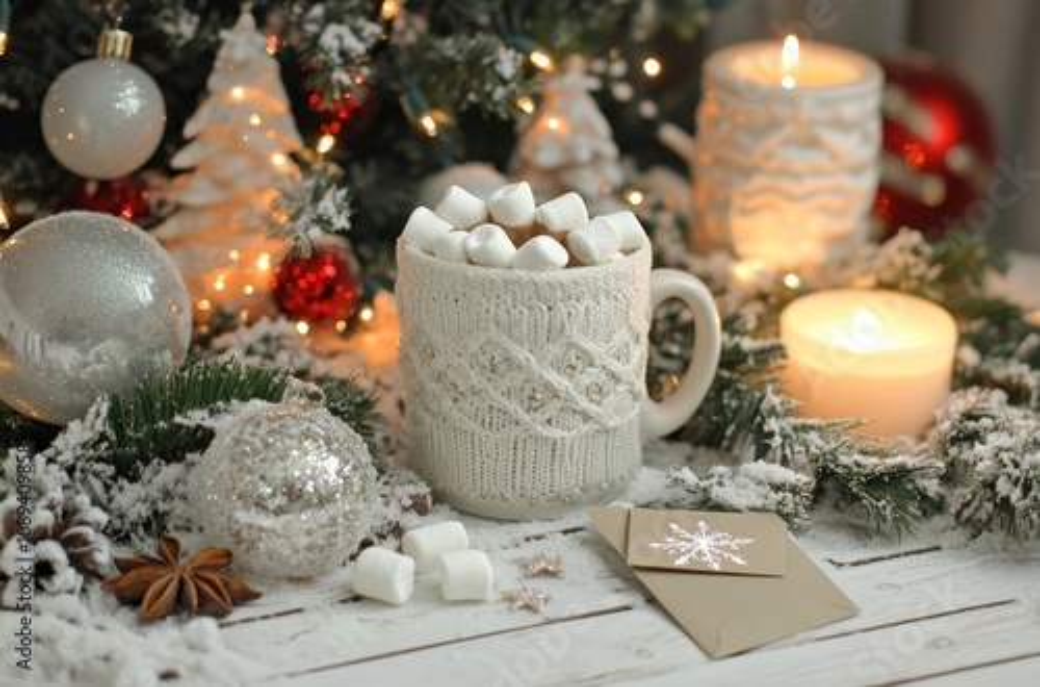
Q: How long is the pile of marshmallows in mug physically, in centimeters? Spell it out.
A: eight centimetres
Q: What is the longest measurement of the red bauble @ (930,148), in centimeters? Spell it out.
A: eight centimetres
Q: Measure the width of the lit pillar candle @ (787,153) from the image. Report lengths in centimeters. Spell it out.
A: eight centimetres
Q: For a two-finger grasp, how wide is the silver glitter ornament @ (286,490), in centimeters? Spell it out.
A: six centimetres
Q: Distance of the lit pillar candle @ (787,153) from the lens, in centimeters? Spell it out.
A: ninety-one centimetres
